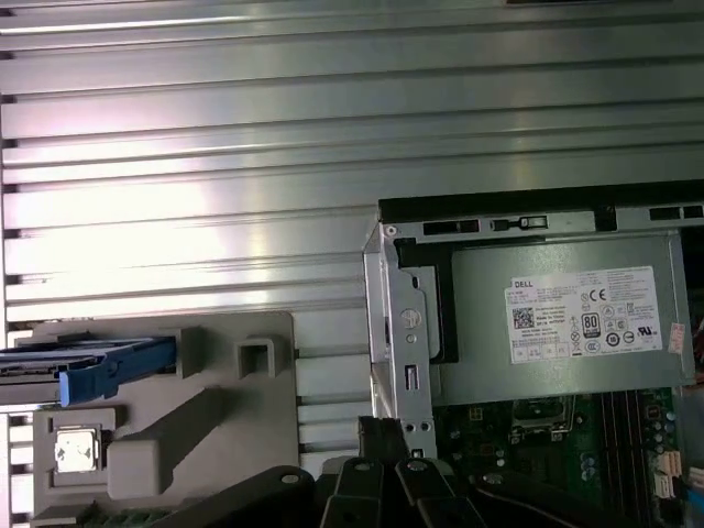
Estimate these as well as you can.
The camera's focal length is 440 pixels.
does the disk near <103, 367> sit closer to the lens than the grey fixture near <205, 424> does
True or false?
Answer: True
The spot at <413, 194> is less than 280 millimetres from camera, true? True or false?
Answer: False
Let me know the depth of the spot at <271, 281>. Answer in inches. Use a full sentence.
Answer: Along the camera's viewing axis, the spot at <271, 281> is 14.7 inches out.
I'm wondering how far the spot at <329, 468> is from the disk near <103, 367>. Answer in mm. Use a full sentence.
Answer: The direct distance between the disk near <103, 367> and the spot at <329, 468> works out to 169 millimetres.
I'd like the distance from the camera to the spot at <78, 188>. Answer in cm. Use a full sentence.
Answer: The spot at <78, 188> has a depth from the camera of 37.5 centimetres.
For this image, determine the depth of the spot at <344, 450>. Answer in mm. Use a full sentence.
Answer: Looking through the camera, the spot at <344, 450> is about 361 millimetres away.
